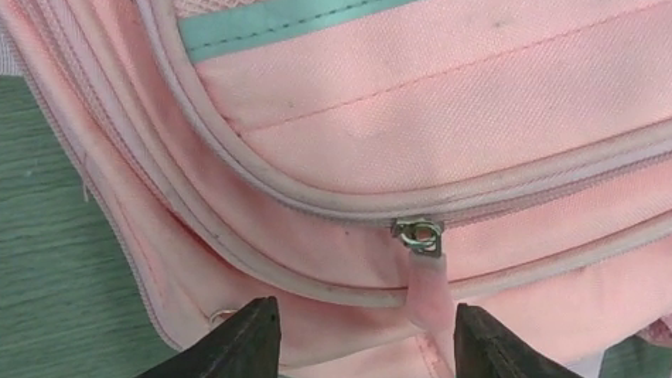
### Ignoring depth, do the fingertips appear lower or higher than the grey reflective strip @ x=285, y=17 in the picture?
lower

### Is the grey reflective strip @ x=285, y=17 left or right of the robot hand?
left

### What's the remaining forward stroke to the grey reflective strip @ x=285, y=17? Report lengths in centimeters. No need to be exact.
5 cm

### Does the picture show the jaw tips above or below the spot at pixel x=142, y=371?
above

